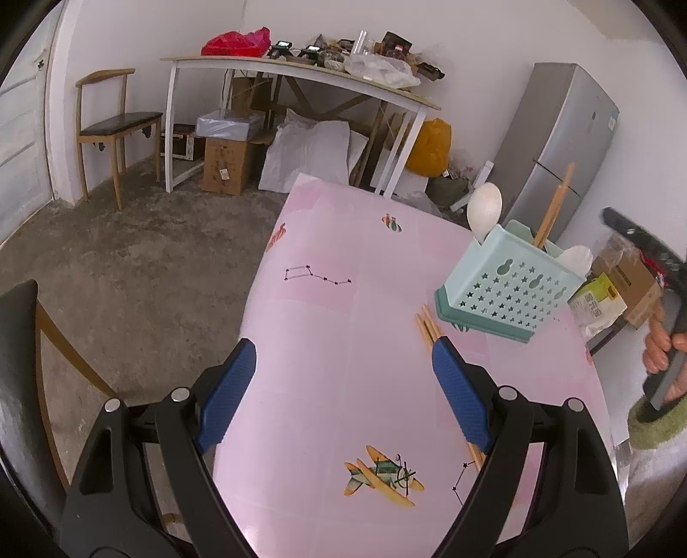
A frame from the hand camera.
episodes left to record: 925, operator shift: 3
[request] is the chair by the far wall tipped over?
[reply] No, it's upright.
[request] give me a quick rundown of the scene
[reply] A table with a pink printed cover fills the middle, holding a pale green utensil basket and some loose chopsticks. Behind it are a cluttered table with boxes and bags underneath, a grey fridge and a chair on a bare concrete floor. The gripper's blue-padded jaws are at the bottom, and a hand holding a dark device comes in from the right.
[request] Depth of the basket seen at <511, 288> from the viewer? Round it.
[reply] 28 centimeters
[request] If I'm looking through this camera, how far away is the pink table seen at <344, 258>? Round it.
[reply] 35 centimeters
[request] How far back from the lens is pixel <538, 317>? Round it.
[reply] 30 centimeters
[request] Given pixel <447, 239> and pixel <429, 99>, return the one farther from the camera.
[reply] Pixel <429, 99>
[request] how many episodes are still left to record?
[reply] There are 925 episodes left to record.
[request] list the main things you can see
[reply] A pink-covered table, a perforated utensil holder with spoons, chopsticks, chairs, a grey fridge, cardboard boxes and a cluttered white-legged table.
